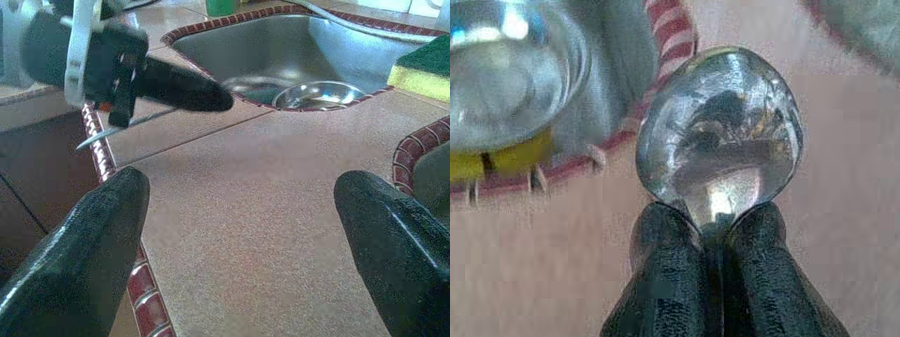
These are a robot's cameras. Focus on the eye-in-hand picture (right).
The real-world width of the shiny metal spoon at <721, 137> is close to 39 mm.
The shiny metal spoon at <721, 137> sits 100 mm from the camera.
